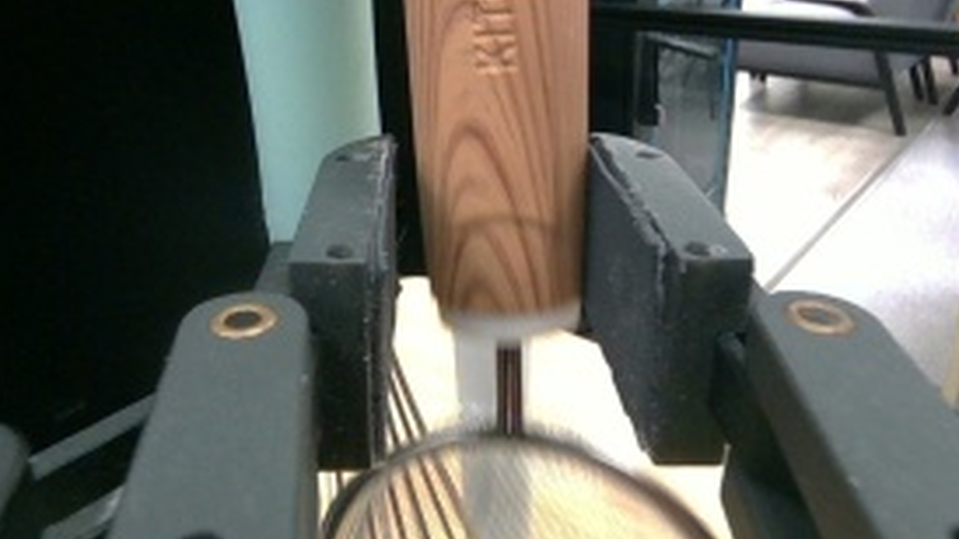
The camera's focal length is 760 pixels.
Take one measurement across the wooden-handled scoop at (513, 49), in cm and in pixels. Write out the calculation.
Physical span ≈ 2.3 cm
Endpoints: (412, 54), (587, 46)
Apparent span = √((587 − 412)² + (54 − 46)²) = 175 px
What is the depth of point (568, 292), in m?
0.104
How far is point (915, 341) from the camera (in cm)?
160.5
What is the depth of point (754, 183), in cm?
243.8
